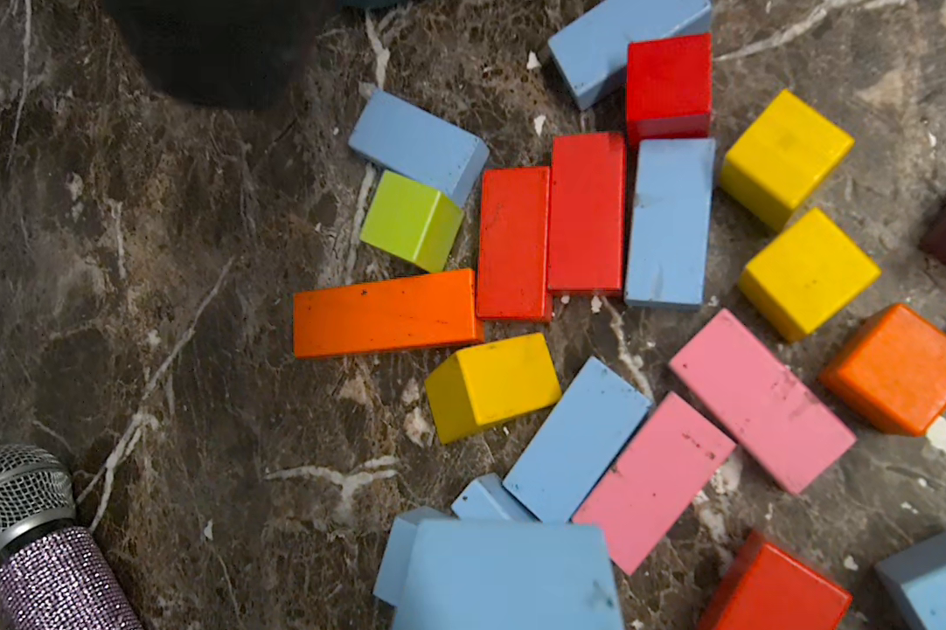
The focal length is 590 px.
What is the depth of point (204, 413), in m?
0.297
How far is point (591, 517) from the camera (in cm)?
22.0
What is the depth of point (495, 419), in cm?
22.6
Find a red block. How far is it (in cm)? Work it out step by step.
Pixel: (587, 174)
Edge pixels: (585, 292), (590, 134)
Size in the image = sqrt((590 - 585)**2 + (292 - 134)**2) = 158 px
Physical size ~ 6.0 cm
Distance from the camera = focal length * physical size / size in the image = 590 * 6.0 / 158 = 22.4 cm
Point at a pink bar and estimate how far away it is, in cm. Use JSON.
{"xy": [674, 454], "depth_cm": 21.3}
